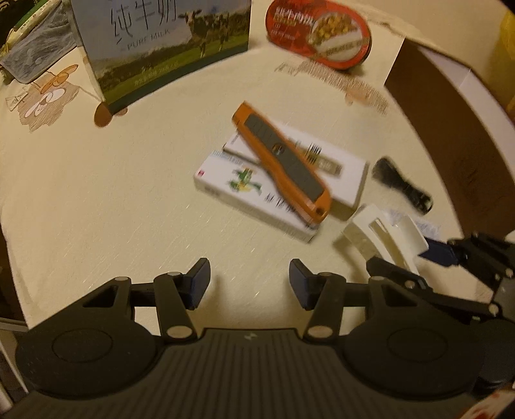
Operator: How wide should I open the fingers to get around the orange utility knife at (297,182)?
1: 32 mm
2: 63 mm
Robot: 1
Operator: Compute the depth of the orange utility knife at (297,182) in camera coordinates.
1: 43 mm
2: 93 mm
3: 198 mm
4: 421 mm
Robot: 3
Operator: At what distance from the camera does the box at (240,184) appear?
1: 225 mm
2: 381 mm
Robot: 1
